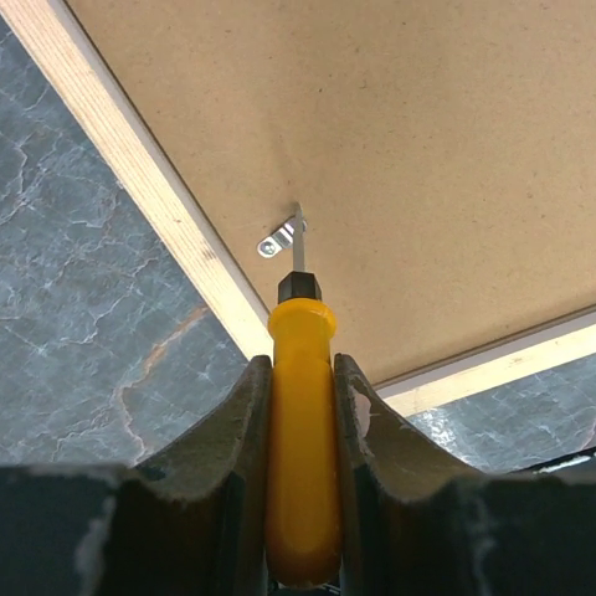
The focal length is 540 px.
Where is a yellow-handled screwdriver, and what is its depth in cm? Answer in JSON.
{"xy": [304, 534], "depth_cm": 9.0}
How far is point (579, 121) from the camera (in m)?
0.183
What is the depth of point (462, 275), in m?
0.217
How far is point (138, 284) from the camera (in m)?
0.236
